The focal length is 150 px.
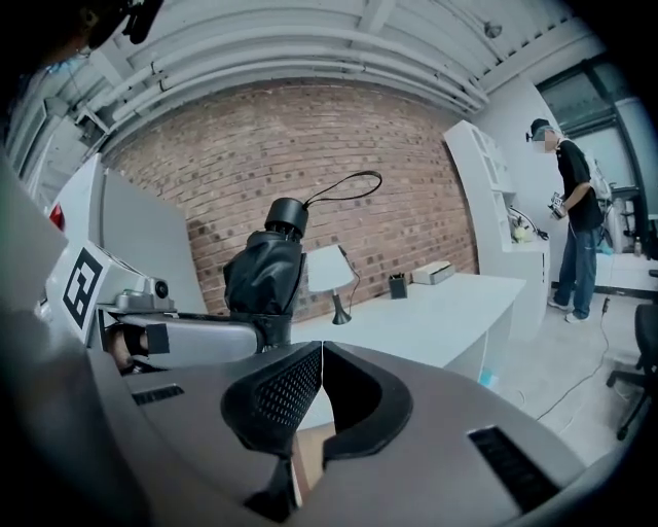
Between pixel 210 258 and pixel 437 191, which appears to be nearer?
pixel 210 258

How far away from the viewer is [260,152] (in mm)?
748

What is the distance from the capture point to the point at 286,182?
791 millimetres

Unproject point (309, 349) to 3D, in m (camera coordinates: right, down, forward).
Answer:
(-0.012, 0.057, 0.096)

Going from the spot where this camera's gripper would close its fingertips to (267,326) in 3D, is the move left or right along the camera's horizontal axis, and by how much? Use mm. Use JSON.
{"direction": "left", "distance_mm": 38}

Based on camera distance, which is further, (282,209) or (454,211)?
(454,211)

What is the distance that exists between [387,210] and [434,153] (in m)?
0.829

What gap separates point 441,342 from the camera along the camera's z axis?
387 millimetres

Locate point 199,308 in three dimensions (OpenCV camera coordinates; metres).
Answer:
(-0.606, 0.210, 0.604)

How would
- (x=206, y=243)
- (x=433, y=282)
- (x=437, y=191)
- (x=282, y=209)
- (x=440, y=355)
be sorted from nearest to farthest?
(x=282, y=209)
(x=440, y=355)
(x=206, y=243)
(x=433, y=282)
(x=437, y=191)

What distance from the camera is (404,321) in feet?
1.875

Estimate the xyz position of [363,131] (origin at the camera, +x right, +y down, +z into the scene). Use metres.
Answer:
(0.250, -0.927, 0.880)

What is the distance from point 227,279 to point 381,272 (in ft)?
3.017

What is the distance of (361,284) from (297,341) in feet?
1.561

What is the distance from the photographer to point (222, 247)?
0.732m

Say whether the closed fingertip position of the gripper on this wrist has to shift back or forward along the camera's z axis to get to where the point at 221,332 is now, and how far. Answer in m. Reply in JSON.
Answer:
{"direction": "back", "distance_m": 0.020}

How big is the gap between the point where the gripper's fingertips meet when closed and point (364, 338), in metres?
0.518

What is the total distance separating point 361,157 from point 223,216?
89.9cm

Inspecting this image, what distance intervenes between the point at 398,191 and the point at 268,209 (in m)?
0.833

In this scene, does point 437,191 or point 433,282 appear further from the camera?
point 437,191

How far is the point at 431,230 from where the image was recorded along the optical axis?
1016mm

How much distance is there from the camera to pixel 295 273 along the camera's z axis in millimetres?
124

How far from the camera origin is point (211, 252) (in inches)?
28.31

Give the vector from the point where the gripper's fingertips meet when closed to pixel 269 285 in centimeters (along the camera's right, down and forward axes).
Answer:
(-3.5, -3.7, 0.2)

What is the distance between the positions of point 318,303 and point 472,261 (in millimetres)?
1455

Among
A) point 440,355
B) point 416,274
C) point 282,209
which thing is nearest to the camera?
point 282,209

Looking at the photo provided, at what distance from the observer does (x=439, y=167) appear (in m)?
1.040
